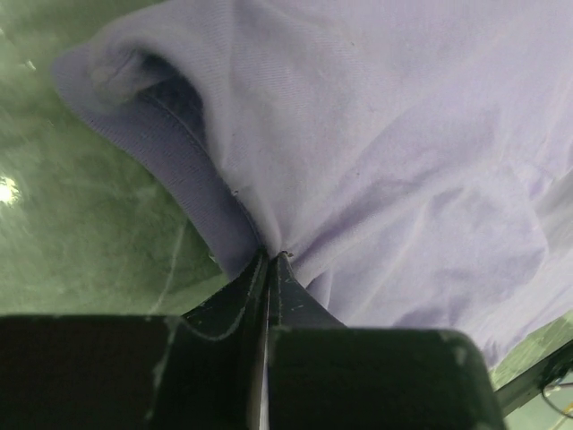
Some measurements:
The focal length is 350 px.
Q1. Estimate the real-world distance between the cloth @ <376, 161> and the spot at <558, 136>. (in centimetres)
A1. 14.6 centimetres

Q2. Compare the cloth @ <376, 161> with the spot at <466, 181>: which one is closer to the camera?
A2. the cloth @ <376, 161>

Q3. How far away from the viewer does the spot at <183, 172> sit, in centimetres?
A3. 11.6 centimetres

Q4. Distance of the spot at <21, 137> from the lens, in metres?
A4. 0.094 metres

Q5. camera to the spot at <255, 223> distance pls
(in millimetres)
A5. 135 millimetres

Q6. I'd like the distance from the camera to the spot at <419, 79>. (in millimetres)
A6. 147 millimetres

